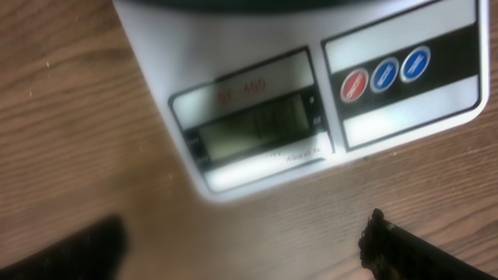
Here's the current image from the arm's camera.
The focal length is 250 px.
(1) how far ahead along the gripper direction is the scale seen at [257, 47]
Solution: 1.8 inches
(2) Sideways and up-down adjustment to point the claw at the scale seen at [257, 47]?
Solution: 0.2 inches right, then 2.4 inches up
